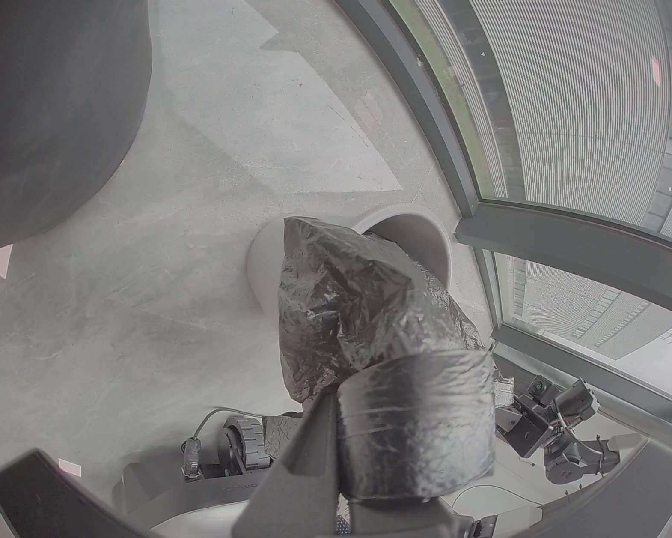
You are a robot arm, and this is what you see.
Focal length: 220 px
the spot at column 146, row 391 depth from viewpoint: 29cm
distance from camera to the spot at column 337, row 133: 38cm
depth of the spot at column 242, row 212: 32cm
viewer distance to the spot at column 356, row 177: 43cm
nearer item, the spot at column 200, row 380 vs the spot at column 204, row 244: the spot at column 204, row 244
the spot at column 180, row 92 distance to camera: 22cm
